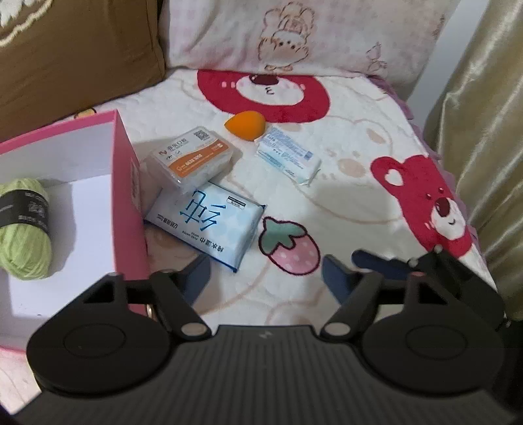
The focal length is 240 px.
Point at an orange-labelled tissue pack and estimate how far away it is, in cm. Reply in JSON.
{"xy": [193, 160], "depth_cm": 25.1}
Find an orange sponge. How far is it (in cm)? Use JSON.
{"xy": [245, 124], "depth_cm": 30.5}
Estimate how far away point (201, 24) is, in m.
0.274
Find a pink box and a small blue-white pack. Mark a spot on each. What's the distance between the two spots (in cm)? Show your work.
Pink box: at (127, 203), depth: about 19.2 cm
Small blue-white pack: at (288, 157), depth: about 31.3 cm
Gap in the image plane: about 16.3 cm
Depth gap = 31.3 - 19.2 = 12.1 cm
Total distance = sqrt(gap in the image plane^2 + depth gap^2) = sqrt(16.3^2 + 12.1^2) = 20.3 cm
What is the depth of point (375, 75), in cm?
46.3
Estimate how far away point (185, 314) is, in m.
0.068
